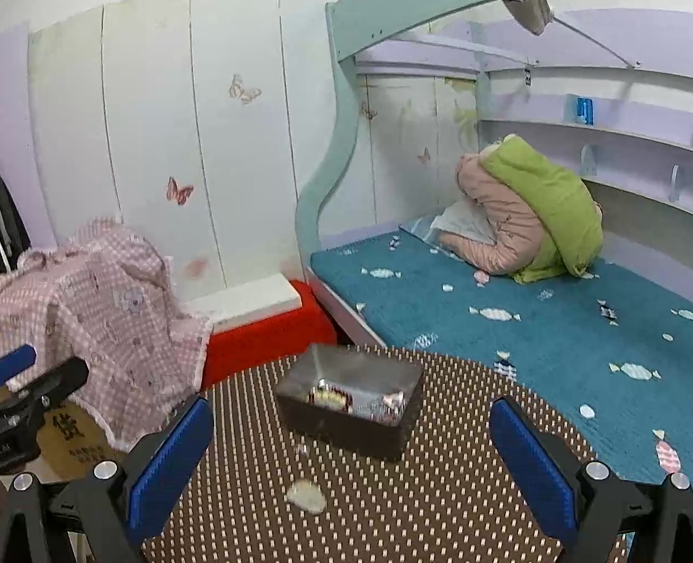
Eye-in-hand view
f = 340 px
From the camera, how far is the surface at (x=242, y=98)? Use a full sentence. In camera coordinates, the surface at (x=242, y=98) has a depth of 127.4 cm.
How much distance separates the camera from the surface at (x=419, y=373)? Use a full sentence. From the lens, the surface at (x=419, y=373) is about 34.8 cm away.
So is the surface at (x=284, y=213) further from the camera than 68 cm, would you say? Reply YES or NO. YES
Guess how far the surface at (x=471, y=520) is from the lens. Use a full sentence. Seen from the camera, the surface at (x=471, y=520) lies at a depth of 24.4 cm.
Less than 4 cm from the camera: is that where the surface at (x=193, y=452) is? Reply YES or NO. NO
